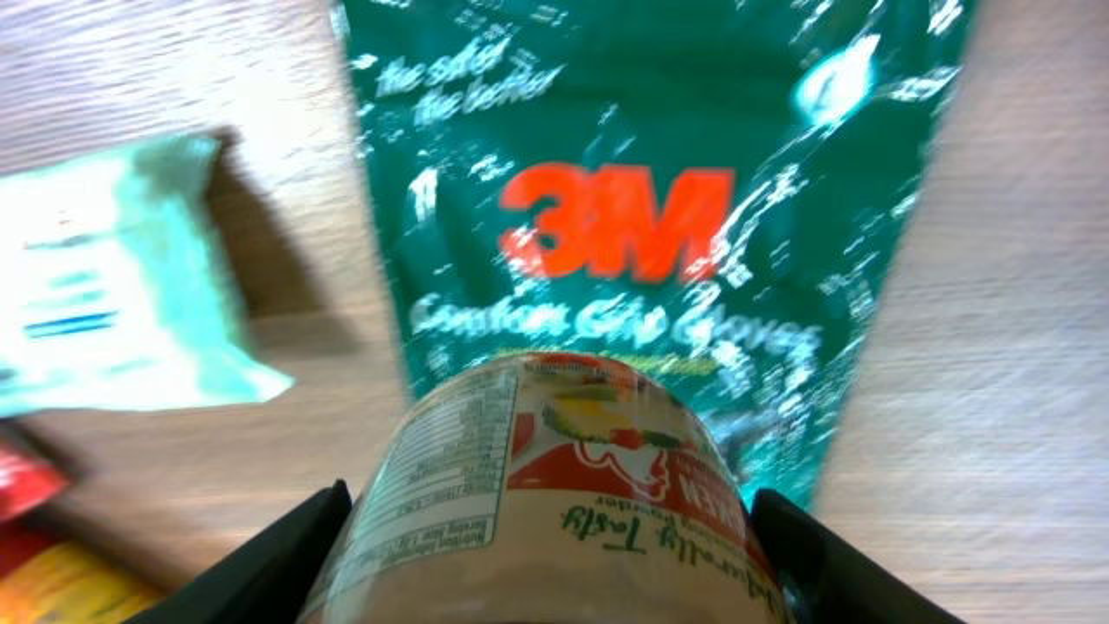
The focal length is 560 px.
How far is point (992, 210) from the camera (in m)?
0.148
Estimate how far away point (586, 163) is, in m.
0.142
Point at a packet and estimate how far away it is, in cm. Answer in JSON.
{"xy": [645, 156], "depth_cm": 14.0}
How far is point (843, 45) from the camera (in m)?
0.128
